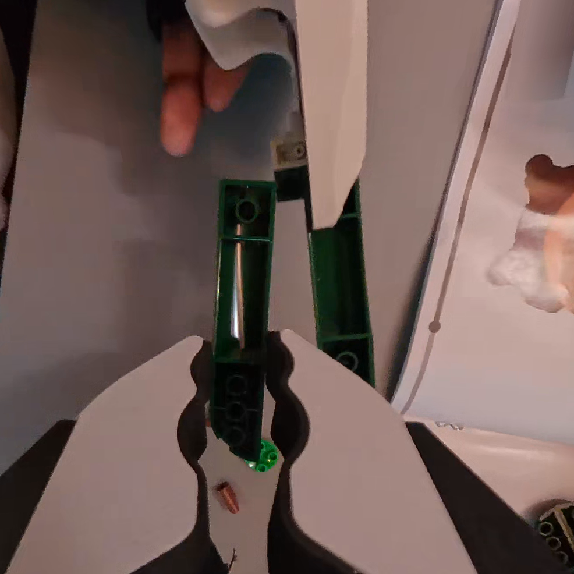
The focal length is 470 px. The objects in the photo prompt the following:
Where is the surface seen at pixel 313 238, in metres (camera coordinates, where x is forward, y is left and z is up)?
(0.145, -0.007, 0.012)

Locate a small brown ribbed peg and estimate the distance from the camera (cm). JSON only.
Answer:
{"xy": [227, 496], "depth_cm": 20.3}

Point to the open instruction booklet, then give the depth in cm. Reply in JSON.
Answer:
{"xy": [535, 362], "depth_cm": 20.8}

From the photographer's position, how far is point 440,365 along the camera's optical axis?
0.668ft

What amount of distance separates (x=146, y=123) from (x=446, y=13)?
0.388 ft

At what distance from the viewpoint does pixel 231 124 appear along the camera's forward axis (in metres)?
0.200

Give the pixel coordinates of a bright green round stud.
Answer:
[264, 458]

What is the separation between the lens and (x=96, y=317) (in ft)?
0.662

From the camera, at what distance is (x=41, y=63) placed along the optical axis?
0.636ft

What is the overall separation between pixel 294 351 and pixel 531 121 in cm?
14.8

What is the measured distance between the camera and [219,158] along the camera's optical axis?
0.657 ft

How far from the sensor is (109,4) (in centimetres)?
19.4

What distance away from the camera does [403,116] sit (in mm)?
203

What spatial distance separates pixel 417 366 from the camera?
7.97 inches

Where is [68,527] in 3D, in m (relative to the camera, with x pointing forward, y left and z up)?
(0.063, 0.034, -0.037)

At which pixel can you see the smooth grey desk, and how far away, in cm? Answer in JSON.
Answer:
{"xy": [100, 241], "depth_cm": 20.0}
